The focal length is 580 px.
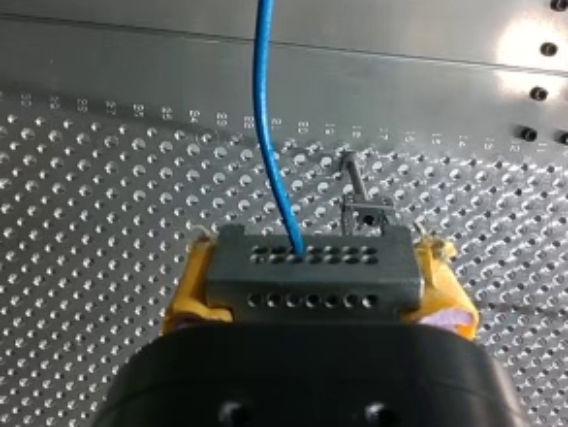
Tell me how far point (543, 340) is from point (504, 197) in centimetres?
14.3

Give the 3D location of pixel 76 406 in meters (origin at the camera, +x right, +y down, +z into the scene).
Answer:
(-0.190, 0.178, 0.544)

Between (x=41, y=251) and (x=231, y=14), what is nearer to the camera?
(x=231, y=14)

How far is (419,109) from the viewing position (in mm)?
443

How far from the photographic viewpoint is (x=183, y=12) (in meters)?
0.429

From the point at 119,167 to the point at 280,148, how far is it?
0.418ft

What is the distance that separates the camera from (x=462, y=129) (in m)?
0.446

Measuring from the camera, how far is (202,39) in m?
0.435

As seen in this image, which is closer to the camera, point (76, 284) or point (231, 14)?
point (231, 14)

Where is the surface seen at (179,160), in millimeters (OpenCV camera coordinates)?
(-82, -42, 467)

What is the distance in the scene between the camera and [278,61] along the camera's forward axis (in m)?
0.437

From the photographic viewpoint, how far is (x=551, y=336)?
501 mm

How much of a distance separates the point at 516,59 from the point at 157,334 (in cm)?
36.9

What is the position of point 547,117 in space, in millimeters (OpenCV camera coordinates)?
(201, -73, 439)

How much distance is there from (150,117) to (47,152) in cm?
8.6

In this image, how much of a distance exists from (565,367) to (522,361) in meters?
0.040

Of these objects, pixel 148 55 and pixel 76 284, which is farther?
pixel 76 284

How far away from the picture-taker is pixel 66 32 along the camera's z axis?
438mm

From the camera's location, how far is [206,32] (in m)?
0.433

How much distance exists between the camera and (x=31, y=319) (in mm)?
517

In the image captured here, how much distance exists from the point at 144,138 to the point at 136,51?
0.064 meters
